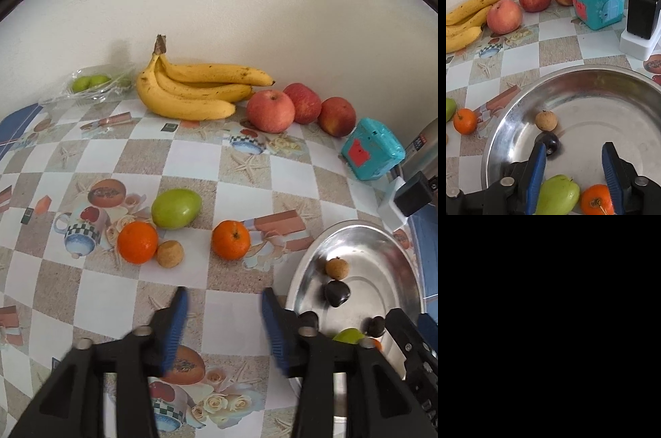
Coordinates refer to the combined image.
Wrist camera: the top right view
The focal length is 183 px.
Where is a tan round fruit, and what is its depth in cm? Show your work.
Position in the image: (546, 120)
Edges: (545, 131), (547, 110)
Apparent size = √((547 − 545)² + (131 − 110)²) = 21 px
True size ≈ 2.3 cm
Distance from the camera = focal length × true size ÷ apparent size = 183 × 2.3 ÷ 21 = 20.0 cm
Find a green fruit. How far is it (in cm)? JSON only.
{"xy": [556, 196], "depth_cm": 14.9}
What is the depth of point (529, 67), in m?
0.276
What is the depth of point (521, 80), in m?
0.266
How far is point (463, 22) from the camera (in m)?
0.356
